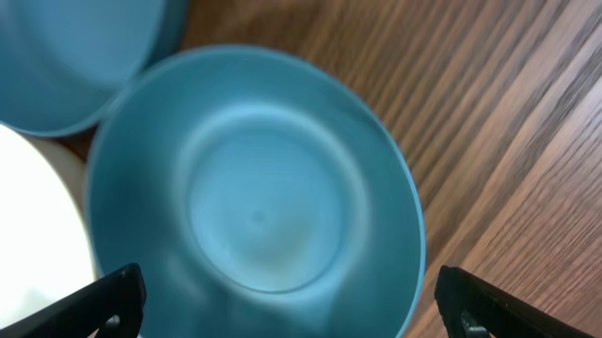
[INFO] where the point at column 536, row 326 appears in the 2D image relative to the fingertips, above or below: below
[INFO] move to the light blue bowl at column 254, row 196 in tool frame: 0.03 m left, 0.03 m down, 0.11 m forward
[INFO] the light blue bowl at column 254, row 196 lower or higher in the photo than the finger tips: higher
